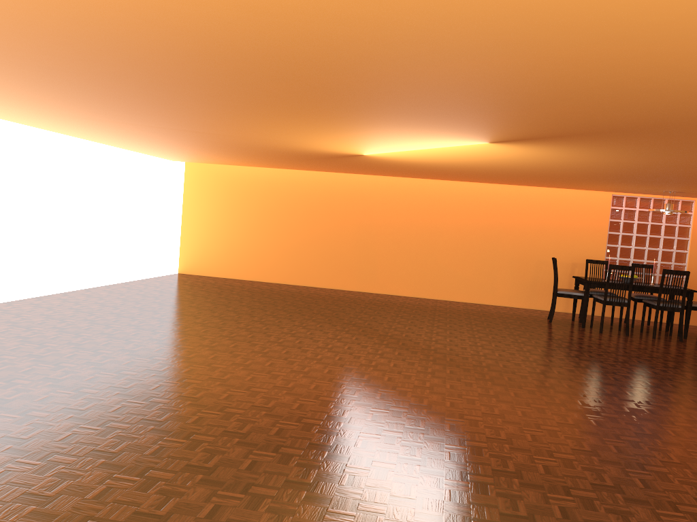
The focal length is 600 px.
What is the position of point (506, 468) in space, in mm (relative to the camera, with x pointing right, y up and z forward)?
(710, -938, 2722)

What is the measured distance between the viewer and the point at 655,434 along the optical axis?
11.1ft

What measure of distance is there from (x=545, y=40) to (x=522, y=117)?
1.40 meters

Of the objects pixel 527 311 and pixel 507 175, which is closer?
pixel 507 175

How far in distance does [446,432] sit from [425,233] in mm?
5892

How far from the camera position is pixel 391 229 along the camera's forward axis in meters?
8.93

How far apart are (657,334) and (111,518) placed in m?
6.89

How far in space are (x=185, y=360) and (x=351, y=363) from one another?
3.90 feet

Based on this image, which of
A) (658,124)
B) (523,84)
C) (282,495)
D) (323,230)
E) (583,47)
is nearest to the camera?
(583,47)

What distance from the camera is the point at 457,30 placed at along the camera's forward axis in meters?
2.01

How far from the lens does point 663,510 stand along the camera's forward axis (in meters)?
2.42

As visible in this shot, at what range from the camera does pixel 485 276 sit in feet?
28.7

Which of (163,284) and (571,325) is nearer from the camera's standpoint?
(571,325)

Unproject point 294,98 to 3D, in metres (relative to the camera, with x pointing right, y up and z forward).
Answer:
(-0.31, 0.92, 3.41)

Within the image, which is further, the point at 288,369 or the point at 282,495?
the point at 288,369

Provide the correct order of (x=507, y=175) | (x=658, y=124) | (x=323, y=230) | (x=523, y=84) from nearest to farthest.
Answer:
(x=523, y=84), (x=658, y=124), (x=507, y=175), (x=323, y=230)

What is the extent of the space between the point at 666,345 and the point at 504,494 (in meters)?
4.87

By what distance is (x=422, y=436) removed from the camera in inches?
120

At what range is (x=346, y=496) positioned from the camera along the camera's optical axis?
7.60 ft

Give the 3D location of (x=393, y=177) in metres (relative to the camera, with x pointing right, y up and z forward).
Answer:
(0.67, 1.24, 8.88)

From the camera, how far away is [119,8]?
206 centimetres

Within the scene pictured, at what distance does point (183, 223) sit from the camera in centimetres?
946

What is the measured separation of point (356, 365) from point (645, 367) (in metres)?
2.64
